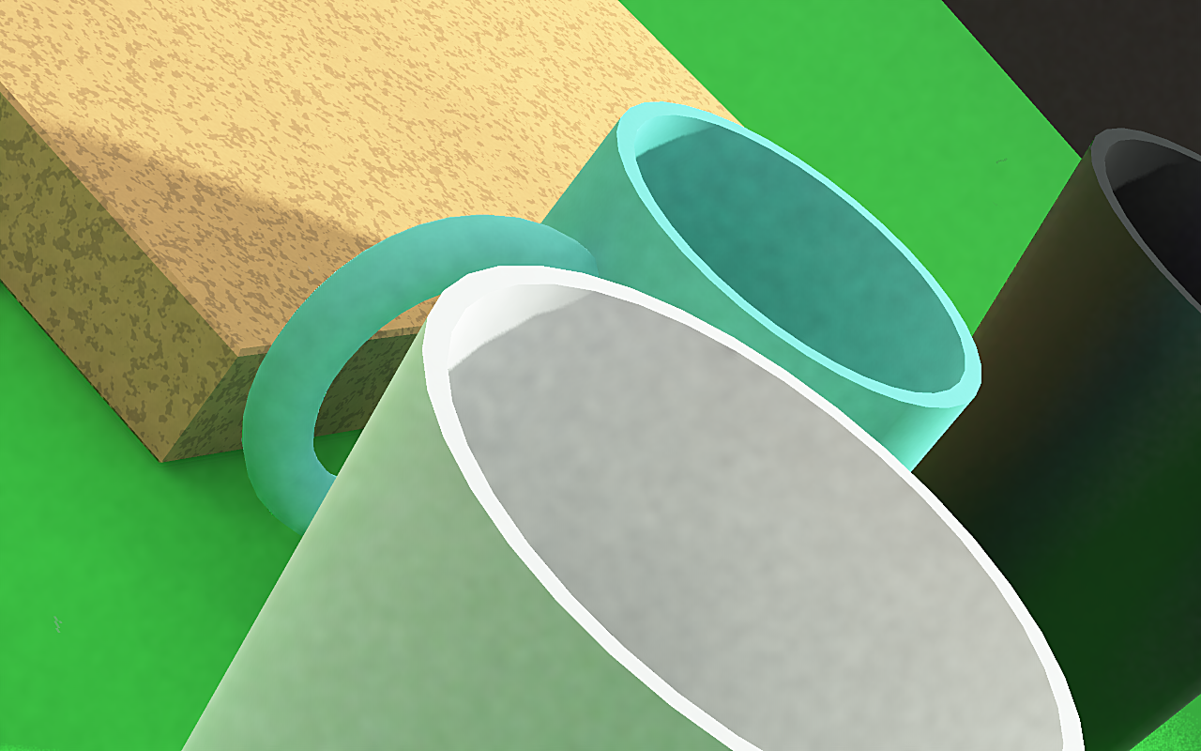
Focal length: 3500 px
distance from camera to the point at (197, 290) (cm)	52.4
far object the point at (501, 9) vs the point at (1119, 374)	point at (501, 9)
spatial distance the point at (767, 422) to the point at (1054, 493) (cm)	19.1
distance from camera to the point at (382, 449) (cm)	35.4
the point at (767, 422) depth from viewpoint (cm)	40.4
the point at (1054, 493) camera distance (cm)	58.6
the point at (186, 79) range from camera (cm)	57.7
